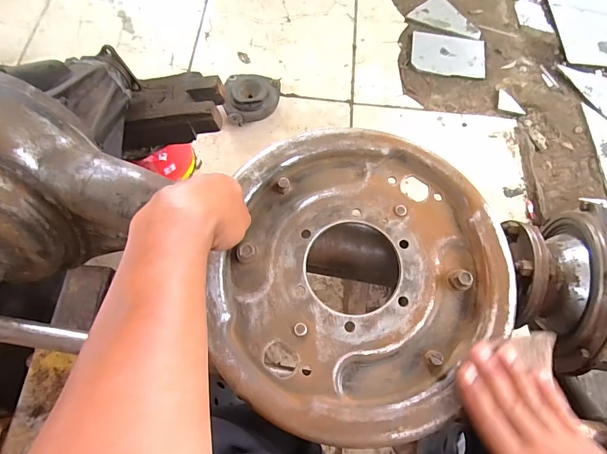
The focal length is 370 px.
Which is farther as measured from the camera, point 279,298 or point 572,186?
point 572,186

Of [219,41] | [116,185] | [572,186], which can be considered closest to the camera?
[116,185]

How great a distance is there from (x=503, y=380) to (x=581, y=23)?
3.775 feet

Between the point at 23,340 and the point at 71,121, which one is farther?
the point at 71,121

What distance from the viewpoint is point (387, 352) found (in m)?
0.341

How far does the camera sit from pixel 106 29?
36.46 inches

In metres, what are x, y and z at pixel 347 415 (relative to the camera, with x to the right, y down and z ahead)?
(0.037, 0.159, 0.312)

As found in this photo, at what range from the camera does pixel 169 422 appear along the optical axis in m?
0.178

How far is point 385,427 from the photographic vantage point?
0.308 metres

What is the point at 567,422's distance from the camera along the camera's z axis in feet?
0.979

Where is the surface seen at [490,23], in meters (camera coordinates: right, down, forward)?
(0.515, -0.562, 1.021)

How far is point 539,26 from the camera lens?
1.014 metres

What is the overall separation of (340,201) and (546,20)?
105.3 cm

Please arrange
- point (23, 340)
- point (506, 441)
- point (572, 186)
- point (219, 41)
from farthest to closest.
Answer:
point (219, 41), point (572, 186), point (23, 340), point (506, 441)

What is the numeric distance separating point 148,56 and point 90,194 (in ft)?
2.176

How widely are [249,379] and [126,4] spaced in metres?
1.048

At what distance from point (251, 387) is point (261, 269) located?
10.7 cm

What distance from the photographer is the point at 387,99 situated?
2.935 feet

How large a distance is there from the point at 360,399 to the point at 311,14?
977 millimetres

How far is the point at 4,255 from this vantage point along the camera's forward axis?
1.280ft

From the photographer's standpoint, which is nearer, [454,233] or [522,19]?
[454,233]

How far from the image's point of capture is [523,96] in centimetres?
92.2

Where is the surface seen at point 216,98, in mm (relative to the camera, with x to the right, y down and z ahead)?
(-144, -214, 614)
